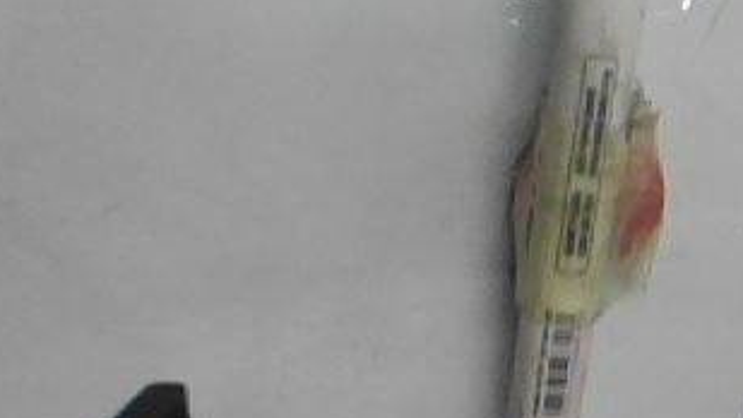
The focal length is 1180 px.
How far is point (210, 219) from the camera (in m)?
0.24
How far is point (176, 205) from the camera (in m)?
0.24
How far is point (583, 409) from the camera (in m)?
0.26
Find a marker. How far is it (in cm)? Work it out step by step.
Pixel: (590, 171)
Endpoints: (512, 216), (659, 219)
Apparent size = √((659 - 512)² + (219 - 216)²) = 147 px
Physical size ≈ 2.9 cm
Depth = focal length × physical size / apparent size = 1180 × 2.9 / 147 = 23.3 cm
